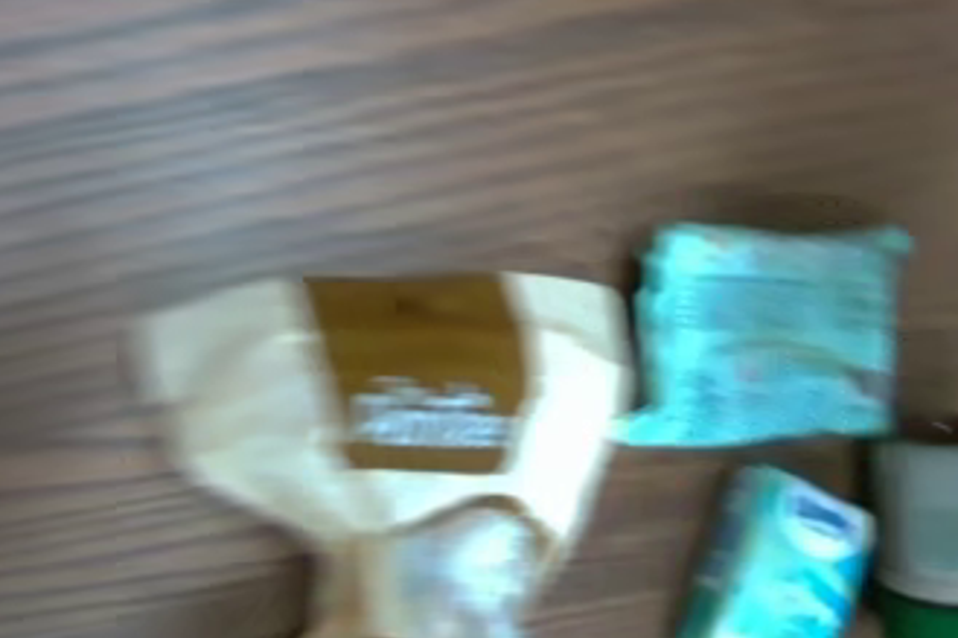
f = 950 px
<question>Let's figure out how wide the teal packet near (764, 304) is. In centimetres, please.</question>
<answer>Just about 7.1 cm.</answer>
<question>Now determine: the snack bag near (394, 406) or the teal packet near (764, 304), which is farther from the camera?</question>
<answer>I'd go with the teal packet.</answer>
